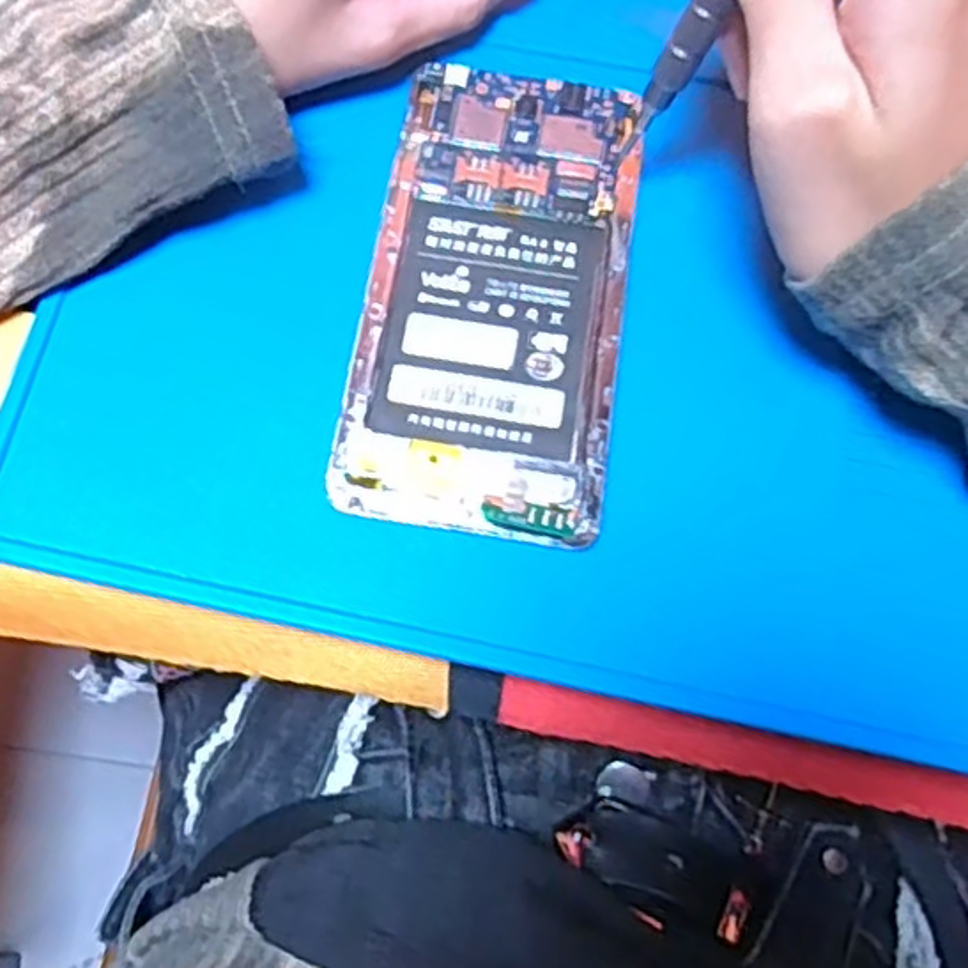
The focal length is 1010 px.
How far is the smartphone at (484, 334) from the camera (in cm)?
28.1
